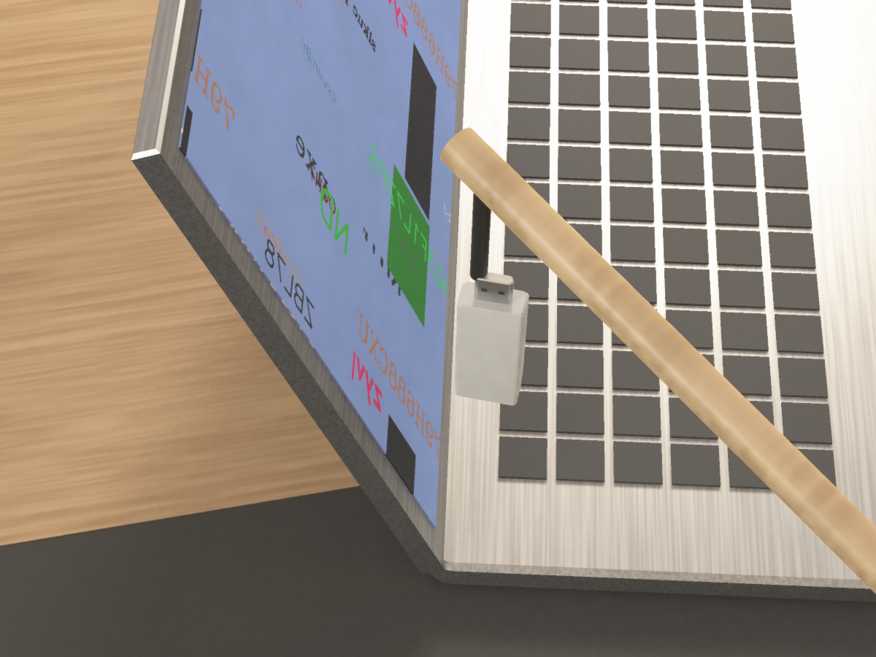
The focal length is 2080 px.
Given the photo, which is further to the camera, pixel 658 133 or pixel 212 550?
pixel 658 133

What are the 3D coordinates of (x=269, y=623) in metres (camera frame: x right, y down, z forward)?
(-0.054, 0.094, 0.663)

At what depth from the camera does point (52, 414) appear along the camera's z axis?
2.336 ft

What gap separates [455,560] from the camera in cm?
66.5

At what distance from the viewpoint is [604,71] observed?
80.0 centimetres

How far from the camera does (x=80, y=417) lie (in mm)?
711

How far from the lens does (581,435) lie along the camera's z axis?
695 millimetres

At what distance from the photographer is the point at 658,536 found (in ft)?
2.203

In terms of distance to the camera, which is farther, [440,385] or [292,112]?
[440,385]

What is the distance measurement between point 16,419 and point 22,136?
132mm

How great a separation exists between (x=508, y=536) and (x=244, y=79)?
0.596 feet

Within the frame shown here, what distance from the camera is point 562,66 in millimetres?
800

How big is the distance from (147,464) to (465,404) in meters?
0.109

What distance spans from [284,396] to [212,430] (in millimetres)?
28

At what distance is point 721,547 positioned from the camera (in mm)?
669

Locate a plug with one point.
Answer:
[490, 339]

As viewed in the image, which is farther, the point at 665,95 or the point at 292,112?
the point at 665,95

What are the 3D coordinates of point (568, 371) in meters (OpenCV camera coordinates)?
(0.044, 0.015, 0.710)
